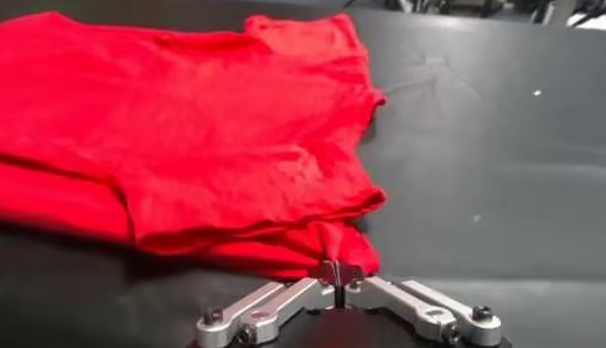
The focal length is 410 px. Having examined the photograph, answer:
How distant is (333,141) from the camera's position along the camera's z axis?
32.0 cm

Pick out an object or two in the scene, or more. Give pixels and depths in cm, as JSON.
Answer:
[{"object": "shirt", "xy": [165, 125], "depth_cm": 35.5}]

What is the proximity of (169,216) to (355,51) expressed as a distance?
317 mm

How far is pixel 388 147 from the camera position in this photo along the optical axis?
0.350 metres

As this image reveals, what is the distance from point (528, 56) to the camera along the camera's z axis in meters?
0.502

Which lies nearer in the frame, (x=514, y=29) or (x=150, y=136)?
(x=150, y=136)

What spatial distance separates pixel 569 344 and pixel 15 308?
305mm

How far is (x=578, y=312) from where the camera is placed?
22.6 centimetres

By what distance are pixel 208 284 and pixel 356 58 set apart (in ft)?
1.018

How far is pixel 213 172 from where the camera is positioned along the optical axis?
0.933 ft

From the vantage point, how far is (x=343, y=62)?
451 mm

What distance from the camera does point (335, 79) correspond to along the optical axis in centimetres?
42.6

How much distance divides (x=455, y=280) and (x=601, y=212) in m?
0.137

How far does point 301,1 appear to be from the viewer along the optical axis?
11.180 ft

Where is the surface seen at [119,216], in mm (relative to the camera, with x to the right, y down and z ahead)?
(-115, 26, 260)

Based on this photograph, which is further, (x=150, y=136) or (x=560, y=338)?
(x=150, y=136)

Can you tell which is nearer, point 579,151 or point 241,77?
point 579,151

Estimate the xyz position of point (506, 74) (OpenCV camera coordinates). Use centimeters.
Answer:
(23.4, -11.4, 46.1)
